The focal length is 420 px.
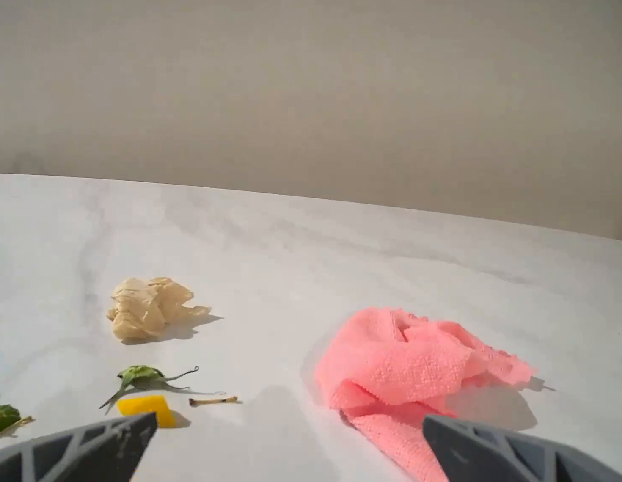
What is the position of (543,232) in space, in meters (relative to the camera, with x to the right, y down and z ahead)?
(0.446, -0.022, 0.777)

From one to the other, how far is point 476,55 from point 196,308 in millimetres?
886

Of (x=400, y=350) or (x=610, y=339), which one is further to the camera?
(x=610, y=339)

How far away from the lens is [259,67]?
0.945 metres

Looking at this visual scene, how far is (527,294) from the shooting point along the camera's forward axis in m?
0.446

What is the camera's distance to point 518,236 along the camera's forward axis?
717mm

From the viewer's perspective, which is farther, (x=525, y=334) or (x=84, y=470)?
(x=525, y=334)

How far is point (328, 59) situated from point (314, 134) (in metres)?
0.162

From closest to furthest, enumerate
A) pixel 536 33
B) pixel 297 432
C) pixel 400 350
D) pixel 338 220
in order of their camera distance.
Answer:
pixel 297 432 < pixel 400 350 < pixel 338 220 < pixel 536 33

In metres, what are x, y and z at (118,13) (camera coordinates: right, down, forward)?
(-0.434, -0.530, 0.916)

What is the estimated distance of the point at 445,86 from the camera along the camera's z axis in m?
0.943

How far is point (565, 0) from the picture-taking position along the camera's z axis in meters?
0.873

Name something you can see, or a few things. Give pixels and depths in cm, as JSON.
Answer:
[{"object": "cloth", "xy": [399, 377], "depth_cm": 22.5}]

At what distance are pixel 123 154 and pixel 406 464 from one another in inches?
40.28

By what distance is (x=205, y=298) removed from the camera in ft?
1.177

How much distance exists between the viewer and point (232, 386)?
9.55 inches

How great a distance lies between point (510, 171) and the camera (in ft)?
3.255

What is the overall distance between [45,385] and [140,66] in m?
0.913
